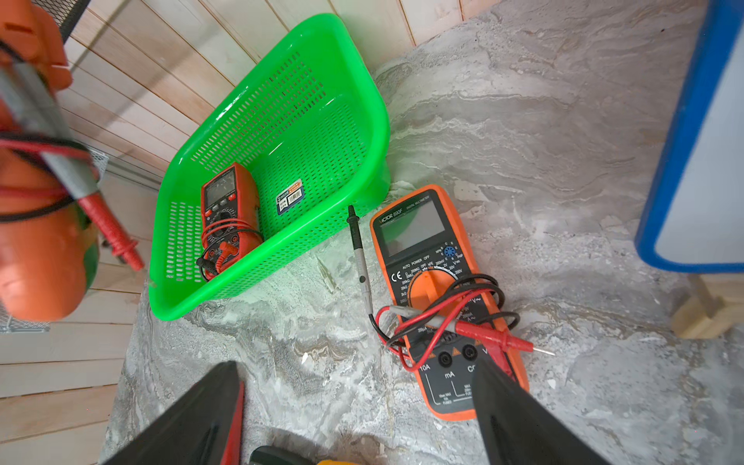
If a person described the red multimeter located at (231, 236) as being to the left of the Victor multimeter located at (419, 236) here, did they make an error?
Answer: No.
After a horizontal flip of the picture, would the Victor multimeter located at (419, 236) sit further to the right or left than the red multimeter located at (231, 236)?
Answer: Left.
Would the red multimeter located at (231, 236) need a longer hook than the Victor multimeter located at (419, 236) to pull it in to the camera?
Answer: Yes.
